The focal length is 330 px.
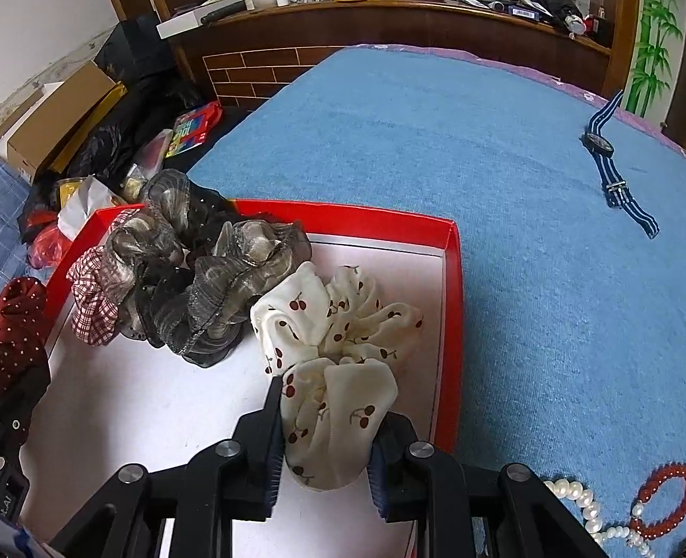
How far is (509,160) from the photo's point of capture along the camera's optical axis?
24.1 centimetres

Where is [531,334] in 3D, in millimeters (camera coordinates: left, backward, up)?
(-103, -153, -28)

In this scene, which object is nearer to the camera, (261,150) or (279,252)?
(279,252)

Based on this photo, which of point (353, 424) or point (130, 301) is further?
point (130, 301)

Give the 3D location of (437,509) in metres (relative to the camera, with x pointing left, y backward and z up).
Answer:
(-0.020, -0.052, -0.046)

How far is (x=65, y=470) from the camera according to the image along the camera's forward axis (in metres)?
0.112

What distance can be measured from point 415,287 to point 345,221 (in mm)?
52

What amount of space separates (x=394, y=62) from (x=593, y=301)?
0.413m

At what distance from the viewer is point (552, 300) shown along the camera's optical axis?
0.163 m

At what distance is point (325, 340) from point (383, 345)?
2.2cm

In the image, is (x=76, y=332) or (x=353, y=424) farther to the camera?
(x=76, y=332)

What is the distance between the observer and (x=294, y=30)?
0.596 m

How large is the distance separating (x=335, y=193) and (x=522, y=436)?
0.633 ft

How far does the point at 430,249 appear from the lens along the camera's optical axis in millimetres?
176

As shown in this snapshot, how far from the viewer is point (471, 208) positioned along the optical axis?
20.9 cm

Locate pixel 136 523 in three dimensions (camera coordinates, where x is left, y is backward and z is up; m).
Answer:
(0.040, -0.040, -0.048)

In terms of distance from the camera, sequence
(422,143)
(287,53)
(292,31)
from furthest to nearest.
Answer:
(287,53) > (292,31) > (422,143)

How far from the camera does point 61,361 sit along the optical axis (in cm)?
15.5

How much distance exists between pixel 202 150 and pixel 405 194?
2.392ft

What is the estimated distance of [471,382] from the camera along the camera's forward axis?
143 mm

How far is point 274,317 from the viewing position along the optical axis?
0.116m

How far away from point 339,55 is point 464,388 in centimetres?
51.7

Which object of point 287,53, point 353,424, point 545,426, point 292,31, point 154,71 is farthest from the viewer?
point 154,71
